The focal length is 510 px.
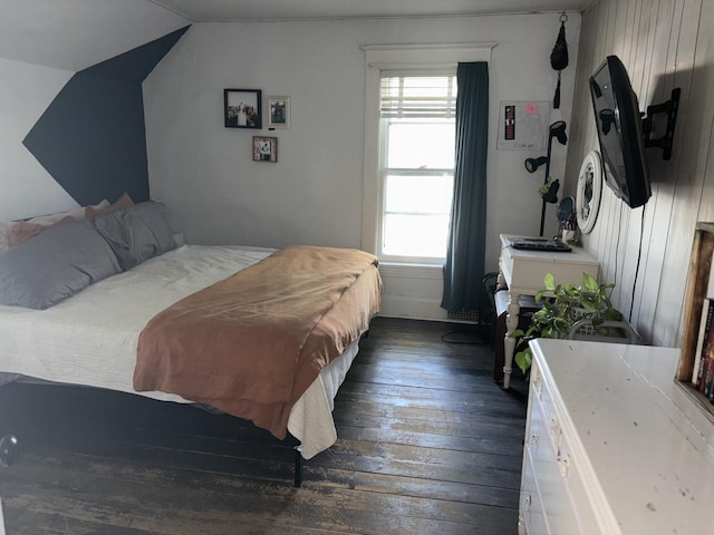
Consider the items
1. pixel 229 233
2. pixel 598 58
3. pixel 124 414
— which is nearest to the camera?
pixel 124 414

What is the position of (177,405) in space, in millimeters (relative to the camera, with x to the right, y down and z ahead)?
(-839, 646, 2381)

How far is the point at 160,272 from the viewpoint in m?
3.18

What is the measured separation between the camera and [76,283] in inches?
105

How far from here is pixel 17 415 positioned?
253cm

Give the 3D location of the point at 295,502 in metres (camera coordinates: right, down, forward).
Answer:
(-0.25, 0.97, 2.09)

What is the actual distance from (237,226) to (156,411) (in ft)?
7.72

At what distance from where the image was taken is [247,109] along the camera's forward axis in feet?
14.0

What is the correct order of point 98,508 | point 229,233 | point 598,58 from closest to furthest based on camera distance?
point 98,508, point 598,58, point 229,233

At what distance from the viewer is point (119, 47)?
3.71 m

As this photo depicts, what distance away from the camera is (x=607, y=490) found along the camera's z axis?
889 mm

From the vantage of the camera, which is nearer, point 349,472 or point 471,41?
point 349,472

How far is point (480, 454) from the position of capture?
95.3 inches

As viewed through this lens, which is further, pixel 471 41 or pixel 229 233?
pixel 229 233

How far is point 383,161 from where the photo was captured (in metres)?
4.23

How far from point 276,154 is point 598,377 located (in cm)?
349

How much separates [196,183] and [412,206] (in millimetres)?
1911

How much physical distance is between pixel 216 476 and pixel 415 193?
2759 mm

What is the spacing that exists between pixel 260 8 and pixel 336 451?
125 inches

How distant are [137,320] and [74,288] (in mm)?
552

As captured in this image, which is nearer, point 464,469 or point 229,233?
point 464,469

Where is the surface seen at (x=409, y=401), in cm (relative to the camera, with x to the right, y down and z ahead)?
(30, 77, 292)

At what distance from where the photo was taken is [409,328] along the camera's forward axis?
413cm
